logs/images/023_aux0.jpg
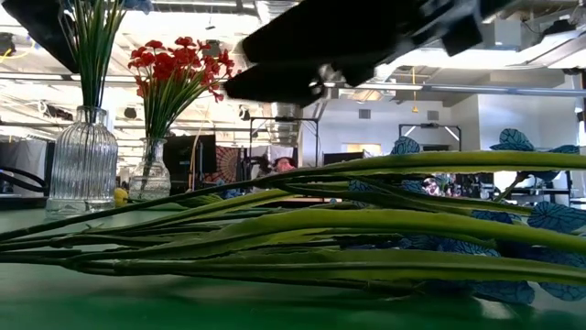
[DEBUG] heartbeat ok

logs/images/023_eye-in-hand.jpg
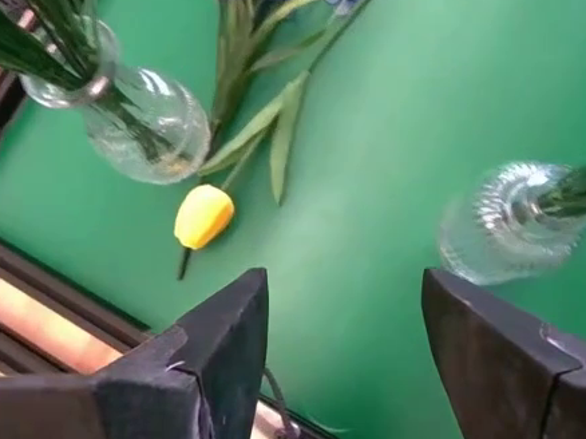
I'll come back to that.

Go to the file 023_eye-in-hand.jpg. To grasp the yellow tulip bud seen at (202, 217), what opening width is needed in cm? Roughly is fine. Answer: 4
